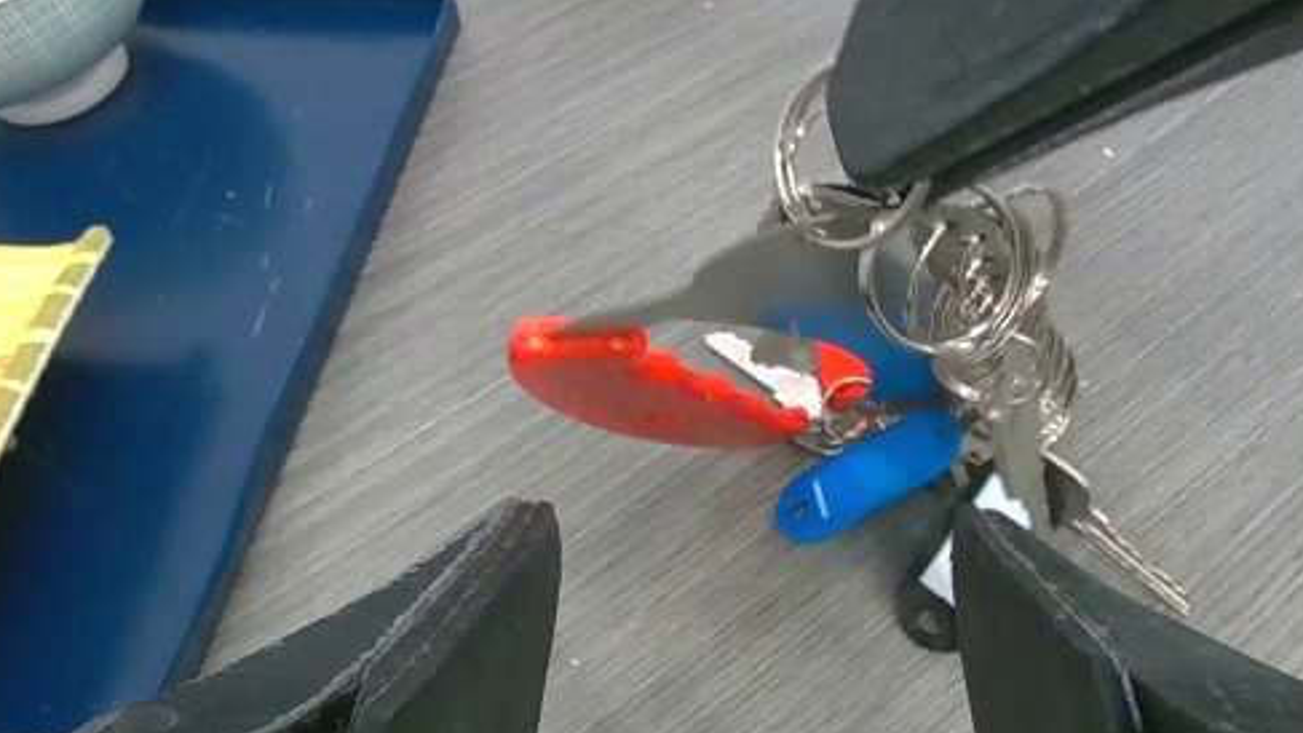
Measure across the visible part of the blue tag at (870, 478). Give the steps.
Real span ≈ 1.6 cm
Edges: (852, 445), (885, 506)
Span in pixels = sqrt((885 - 852)^2 + (506 - 445)^2) = 69 px
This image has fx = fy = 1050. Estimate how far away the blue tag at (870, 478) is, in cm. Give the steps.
Distance from the camera = focal length * real span / span in pixels = 1050 * 1.6 / 69 = 24.3 cm
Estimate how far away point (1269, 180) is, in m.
0.313
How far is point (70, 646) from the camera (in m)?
0.239
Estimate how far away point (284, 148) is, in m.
0.337
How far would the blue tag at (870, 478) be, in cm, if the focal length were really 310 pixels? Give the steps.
Distance from the camera = focal length * real span / span in pixels = 310 * 1.6 / 69 = 7.2 cm
